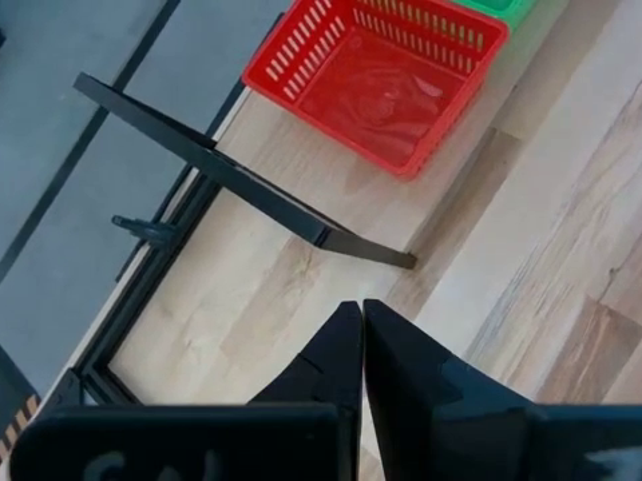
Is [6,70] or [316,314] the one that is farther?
[6,70]

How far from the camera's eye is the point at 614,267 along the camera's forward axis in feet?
0.993

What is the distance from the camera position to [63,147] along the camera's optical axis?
5.994ft

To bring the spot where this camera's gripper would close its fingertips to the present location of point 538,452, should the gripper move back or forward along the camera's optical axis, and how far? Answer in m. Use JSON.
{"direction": "back", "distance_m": 0.073}

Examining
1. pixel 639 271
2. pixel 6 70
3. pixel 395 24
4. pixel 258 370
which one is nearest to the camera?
pixel 639 271

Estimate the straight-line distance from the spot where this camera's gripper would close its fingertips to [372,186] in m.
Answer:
0.235

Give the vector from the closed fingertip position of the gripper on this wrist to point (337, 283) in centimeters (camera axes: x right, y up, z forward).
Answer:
(0.5, -1.7, 26.0)

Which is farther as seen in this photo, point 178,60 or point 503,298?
point 178,60

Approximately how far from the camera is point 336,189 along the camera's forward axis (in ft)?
1.123

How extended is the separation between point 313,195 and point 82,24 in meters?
2.176

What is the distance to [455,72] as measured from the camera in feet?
1.100

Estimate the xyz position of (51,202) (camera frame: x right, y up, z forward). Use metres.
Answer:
(-1.119, 0.158, 1.780)

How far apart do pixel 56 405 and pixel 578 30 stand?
0.573 metres

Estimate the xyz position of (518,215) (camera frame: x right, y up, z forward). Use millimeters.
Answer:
(152, 19, 333)

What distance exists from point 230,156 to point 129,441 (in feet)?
1.199

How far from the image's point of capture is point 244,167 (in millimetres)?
379

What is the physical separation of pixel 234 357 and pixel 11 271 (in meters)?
1.836

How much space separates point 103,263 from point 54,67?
3.419 feet

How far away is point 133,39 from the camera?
182.8 centimetres

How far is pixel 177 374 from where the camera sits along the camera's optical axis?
402 millimetres

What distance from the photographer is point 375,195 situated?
13.06 inches

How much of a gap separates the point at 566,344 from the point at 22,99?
2.426 meters

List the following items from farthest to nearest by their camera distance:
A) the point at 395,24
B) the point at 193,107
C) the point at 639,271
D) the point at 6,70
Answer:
the point at 6,70
the point at 193,107
the point at 395,24
the point at 639,271

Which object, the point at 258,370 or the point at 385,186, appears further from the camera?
the point at 258,370

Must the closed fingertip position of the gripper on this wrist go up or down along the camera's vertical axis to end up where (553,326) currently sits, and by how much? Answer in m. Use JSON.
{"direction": "down", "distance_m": 0.042}

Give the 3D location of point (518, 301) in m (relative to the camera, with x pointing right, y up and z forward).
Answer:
(0.146, -0.045, 0.319)

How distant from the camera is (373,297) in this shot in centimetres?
35.7
